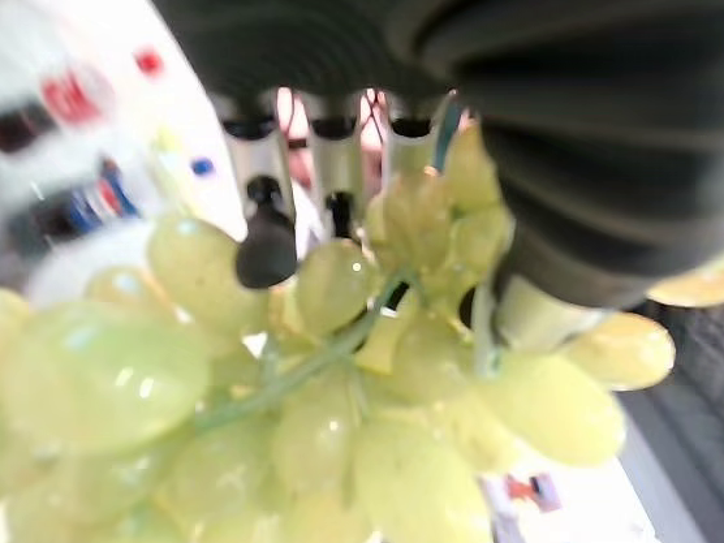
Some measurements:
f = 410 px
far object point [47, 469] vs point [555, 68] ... Point [47, 469].
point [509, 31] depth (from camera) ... 4.7 cm.
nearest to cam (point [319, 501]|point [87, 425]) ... Point [87, 425].
